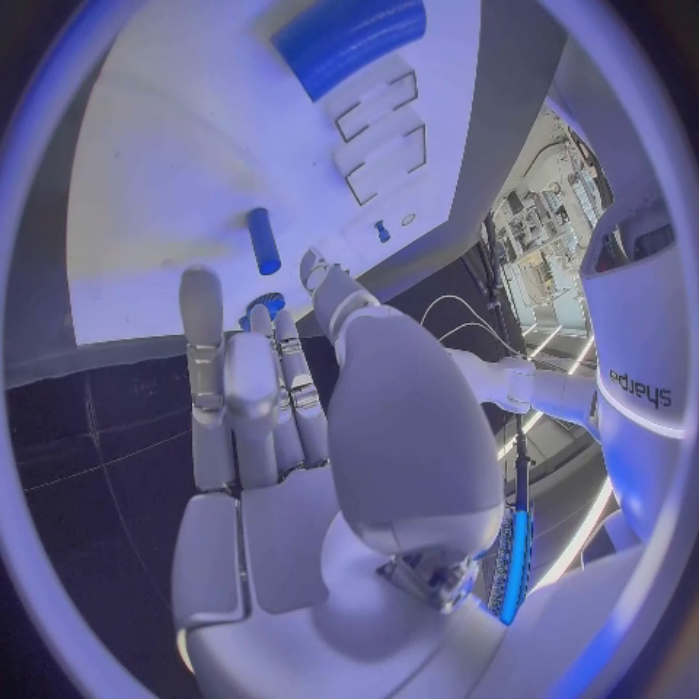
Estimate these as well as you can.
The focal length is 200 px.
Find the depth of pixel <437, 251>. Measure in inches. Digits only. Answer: 17.8
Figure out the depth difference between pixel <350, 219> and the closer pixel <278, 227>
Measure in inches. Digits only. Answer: 1.3
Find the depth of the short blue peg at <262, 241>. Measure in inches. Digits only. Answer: 4.7
